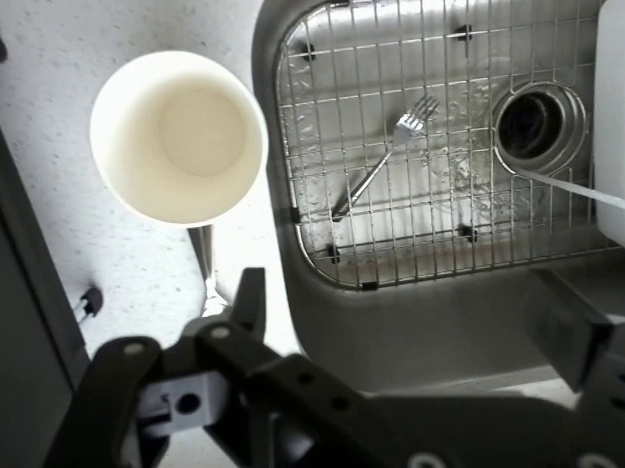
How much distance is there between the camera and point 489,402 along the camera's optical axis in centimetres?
9.5

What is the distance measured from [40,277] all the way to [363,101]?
0.417 meters

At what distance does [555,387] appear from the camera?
462mm

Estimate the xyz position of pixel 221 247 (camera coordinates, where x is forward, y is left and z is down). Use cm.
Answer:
(38.4, 7.4, 1.1)

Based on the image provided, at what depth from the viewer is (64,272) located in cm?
37.6

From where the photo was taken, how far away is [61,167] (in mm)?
352

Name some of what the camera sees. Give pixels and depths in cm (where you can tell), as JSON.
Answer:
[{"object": "fork", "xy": [378, 165], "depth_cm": 59.1}, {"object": "speckled paper cup", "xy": [180, 139], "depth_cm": 35.5}, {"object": "wire grid", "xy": [339, 171]}]

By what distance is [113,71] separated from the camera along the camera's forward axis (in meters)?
0.336

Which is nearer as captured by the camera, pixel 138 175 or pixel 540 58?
pixel 138 175

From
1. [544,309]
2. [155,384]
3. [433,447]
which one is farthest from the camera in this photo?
[544,309]

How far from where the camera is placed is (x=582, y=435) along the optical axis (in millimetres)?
76

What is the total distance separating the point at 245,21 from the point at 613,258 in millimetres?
594

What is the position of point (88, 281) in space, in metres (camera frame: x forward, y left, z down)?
(0.381, 0.180, 0.039)

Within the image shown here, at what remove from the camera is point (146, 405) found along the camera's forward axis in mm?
98

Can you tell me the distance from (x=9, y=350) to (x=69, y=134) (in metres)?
0.165

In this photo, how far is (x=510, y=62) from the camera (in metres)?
0.593

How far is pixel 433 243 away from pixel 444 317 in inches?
4.35

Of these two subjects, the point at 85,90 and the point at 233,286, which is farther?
the point at 233,286
